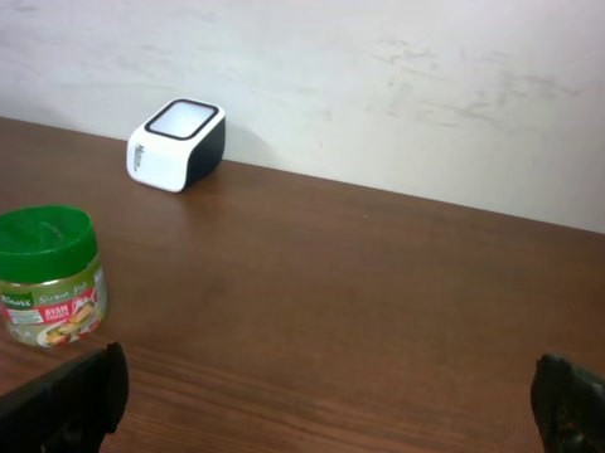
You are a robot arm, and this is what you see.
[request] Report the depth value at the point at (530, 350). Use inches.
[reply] Its depth is about 14.1 inches.
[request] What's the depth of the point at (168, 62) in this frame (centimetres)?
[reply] 60.2 centimetres.
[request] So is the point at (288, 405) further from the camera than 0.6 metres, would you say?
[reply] No.
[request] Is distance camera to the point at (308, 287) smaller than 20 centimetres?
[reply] No.
